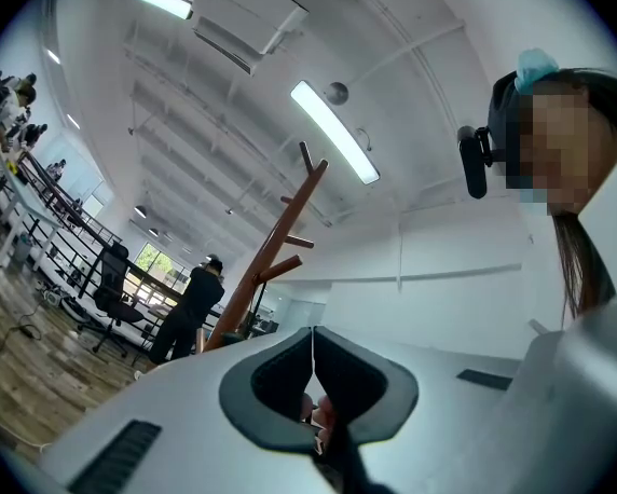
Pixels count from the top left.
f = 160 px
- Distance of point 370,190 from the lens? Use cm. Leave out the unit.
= 227.5
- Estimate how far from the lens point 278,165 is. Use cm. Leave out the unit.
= 241.6
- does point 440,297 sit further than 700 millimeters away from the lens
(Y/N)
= Y
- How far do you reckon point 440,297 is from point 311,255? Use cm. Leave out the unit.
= 219.5
